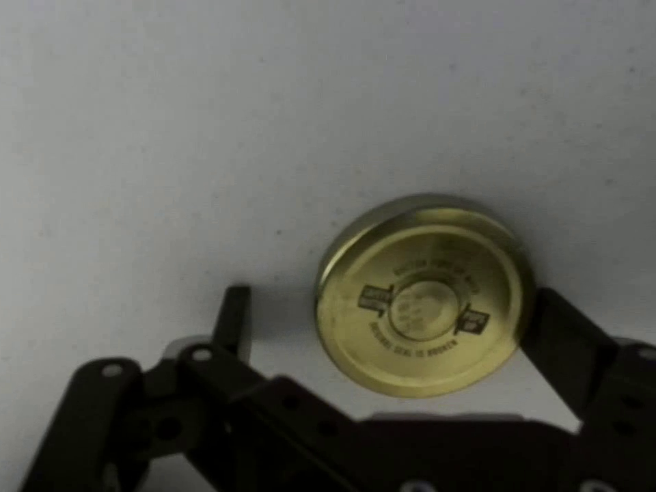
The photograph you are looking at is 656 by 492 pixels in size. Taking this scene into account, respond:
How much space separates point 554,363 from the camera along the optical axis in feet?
0.478

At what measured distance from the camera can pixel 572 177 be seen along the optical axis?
0.153m

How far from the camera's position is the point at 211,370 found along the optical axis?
107 millimetres

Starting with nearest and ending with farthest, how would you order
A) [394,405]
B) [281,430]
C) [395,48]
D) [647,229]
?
[281,430] < [395,48] < [647,229] < [394,405]

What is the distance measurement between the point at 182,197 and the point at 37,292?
0.058 metres

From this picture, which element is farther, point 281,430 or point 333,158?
point 333,158

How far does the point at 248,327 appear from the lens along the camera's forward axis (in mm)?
146

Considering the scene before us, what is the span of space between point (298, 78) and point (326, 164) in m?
0.025

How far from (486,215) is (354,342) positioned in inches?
2.17

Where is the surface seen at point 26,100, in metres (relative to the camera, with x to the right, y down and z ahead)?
(-0.083, -0.040, 0.133)

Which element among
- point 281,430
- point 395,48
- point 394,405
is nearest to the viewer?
point 281,430

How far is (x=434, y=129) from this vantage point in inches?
5.68

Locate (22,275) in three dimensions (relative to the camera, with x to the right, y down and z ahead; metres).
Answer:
(-0.097, 0.009, 0.153)

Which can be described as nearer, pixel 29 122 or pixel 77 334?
pixel 29 122

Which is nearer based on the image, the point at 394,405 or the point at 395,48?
the point at 395,48

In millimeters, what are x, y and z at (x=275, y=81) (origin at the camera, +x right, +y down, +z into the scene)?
(-15, -45, 136)

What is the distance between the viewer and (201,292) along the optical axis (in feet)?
0.522

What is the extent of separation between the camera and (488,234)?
148 millimetres

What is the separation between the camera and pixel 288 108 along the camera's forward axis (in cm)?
13.9

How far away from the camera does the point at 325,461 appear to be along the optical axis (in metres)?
0.077

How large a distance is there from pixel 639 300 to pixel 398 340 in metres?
0.081

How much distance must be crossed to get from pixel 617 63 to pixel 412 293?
8.4 centimetres

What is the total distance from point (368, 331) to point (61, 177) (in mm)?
103
